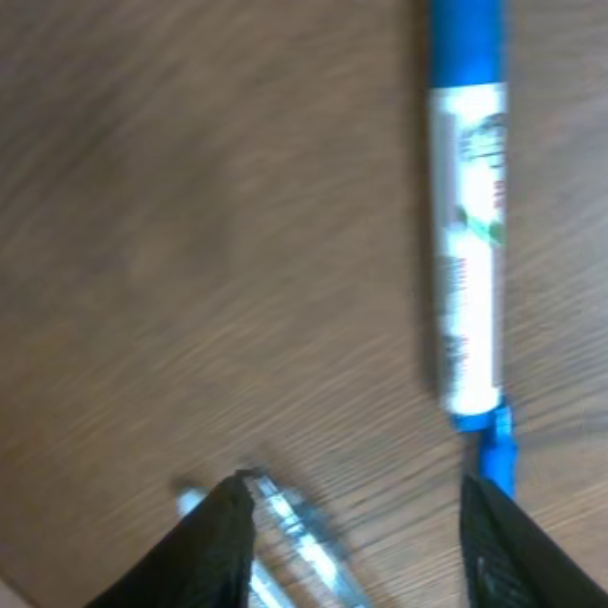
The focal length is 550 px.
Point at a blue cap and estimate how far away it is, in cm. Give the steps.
Location: (472, 58)
Endpoints: (431, 43), (502, 43)
Span in pixels = 502 − 431 = 71 px
Physical span ≈ 1.7 cm
Depth = focal length × physical span / span in pixels = 550 × 1.7 / 71 = 13.2 cm
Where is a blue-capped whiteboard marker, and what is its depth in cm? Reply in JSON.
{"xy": [468, 98], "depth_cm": 13.3}
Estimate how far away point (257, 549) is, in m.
0.221
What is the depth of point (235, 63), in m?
0.148
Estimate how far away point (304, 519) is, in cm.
21.1
